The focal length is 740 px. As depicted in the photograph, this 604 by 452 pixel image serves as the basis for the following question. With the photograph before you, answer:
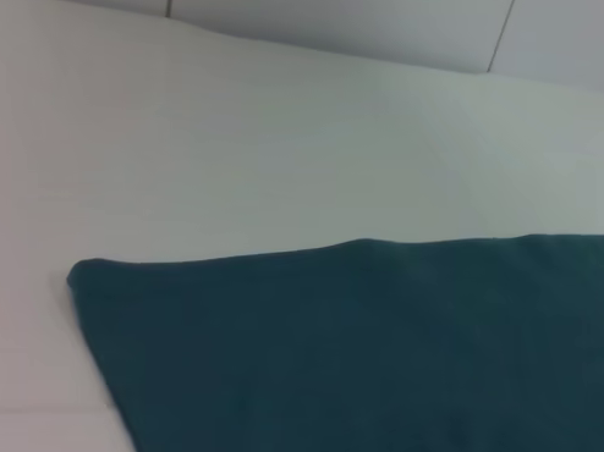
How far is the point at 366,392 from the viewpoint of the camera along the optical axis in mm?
345

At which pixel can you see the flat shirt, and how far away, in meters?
[433, 391], 0.357 meters

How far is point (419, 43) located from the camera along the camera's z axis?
0.871 m

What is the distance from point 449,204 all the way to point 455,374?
0.674 ft

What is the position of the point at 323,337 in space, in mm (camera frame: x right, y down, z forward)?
(11, 56, 373)

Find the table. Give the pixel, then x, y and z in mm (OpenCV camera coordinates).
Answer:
(312,147), at (8, -63, 592)

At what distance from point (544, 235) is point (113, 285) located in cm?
32.0

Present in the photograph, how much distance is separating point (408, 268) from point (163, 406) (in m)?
0.195

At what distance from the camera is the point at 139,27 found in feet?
2.476

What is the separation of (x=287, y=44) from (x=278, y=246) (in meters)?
0.444

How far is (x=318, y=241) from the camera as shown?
46.3 centimetres

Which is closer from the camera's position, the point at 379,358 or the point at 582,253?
the point at 379,358

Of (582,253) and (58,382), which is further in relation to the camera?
(582,253)

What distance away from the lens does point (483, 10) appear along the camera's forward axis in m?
0.865

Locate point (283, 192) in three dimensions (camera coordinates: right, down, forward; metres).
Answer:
(-0.013, -0.023, 0.511)

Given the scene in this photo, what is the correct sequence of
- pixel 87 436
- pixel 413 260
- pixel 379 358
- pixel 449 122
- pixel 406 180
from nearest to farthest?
pixel 87 436, pixel 379 358, pixel 413 260, pixel 406 180, pixel 449 122

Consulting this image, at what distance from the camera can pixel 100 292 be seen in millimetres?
370

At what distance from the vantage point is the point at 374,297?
417 mm

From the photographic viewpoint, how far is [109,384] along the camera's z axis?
0.317 metres
